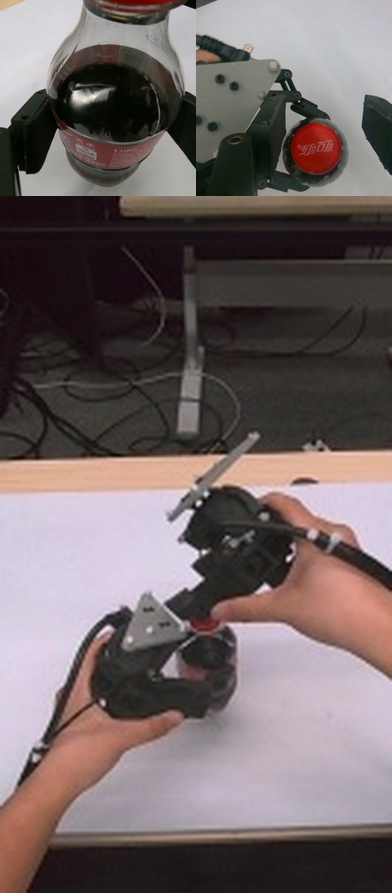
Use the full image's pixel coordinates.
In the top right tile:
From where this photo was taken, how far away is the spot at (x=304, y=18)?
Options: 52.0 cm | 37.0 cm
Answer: 37.0 cm
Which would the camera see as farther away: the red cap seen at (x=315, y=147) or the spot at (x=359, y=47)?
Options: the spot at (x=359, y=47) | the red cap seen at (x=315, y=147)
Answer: the spot at (x=359, y=47)
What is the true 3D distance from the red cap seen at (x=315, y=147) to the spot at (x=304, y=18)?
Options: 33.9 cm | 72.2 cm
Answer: 33.9 cm
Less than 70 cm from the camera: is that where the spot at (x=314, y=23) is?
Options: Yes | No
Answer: Yes
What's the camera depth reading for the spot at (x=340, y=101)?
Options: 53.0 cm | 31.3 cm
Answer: 31.3 cm
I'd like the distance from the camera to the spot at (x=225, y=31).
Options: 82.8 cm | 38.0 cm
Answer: 38.0 cm
